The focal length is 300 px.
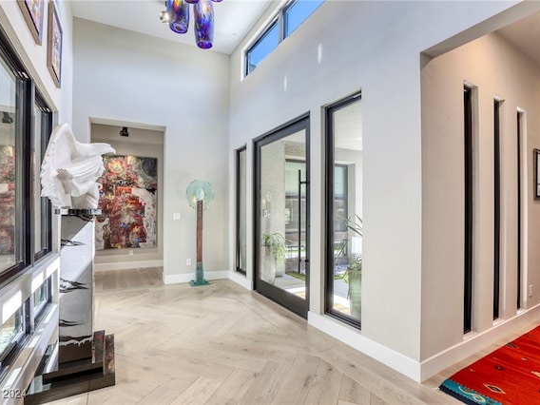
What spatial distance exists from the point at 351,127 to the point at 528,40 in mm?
2115

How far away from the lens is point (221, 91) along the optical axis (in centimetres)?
575

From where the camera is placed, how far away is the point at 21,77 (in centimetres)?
248

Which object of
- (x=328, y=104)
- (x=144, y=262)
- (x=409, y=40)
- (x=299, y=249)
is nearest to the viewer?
(x=409, y=40)

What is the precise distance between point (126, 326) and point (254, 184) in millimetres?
2560

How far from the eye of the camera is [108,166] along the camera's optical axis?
627 centimetres

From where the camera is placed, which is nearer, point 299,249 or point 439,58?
point 439,58

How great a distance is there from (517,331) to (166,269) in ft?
15.8

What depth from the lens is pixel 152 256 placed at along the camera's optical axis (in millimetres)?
6670

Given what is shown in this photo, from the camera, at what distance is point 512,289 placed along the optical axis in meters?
3.09

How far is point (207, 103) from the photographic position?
564 cm

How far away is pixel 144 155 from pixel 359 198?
5.21 metres

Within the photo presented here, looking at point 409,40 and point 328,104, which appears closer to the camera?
point 409,40

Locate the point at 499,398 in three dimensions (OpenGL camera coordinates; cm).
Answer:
(154, -132, -200)

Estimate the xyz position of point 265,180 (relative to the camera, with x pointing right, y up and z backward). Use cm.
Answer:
(-6, 34, -459)

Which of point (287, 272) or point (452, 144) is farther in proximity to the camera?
point (287, 272)

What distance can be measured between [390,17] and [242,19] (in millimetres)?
3018

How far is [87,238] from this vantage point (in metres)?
2.34

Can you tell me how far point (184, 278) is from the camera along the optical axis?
5329 millimetres

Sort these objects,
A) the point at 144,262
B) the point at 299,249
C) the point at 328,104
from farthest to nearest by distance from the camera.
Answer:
the point at 144,262 > the point at 299,249 > the point at 328,104

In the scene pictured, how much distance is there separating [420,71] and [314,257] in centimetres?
204

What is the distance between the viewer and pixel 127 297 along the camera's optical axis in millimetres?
4386

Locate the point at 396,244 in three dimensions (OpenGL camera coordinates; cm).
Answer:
(100, -33, -237)
